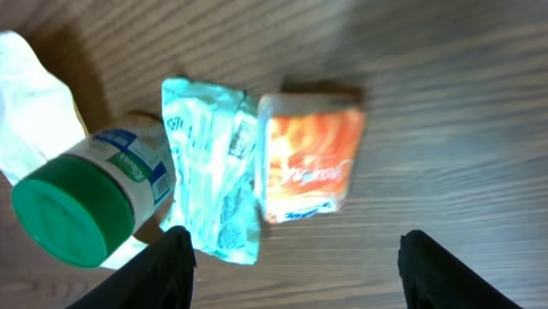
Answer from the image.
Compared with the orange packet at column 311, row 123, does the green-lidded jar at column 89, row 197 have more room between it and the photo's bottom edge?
no
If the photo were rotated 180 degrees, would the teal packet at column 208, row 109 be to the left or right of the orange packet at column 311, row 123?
right
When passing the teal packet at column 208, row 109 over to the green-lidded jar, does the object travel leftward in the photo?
yes
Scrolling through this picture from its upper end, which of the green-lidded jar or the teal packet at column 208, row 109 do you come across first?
the teal packet
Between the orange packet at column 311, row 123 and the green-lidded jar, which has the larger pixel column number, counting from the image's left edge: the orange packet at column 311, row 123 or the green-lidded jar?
the orange packet
